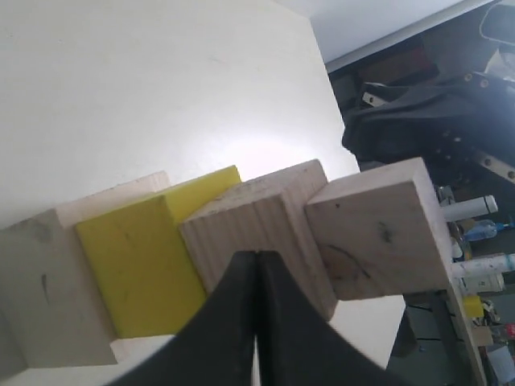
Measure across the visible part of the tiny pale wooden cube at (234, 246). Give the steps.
Real span ≈ 5.1 cm
Edge pixels: (189, 250), (313, 240)
Span in pixels = sqrt((313 - 189)^2 + (250 - 240)^2) = 124 px
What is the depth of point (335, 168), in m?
0.782
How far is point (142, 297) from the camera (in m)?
0.179
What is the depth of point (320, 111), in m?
0.810
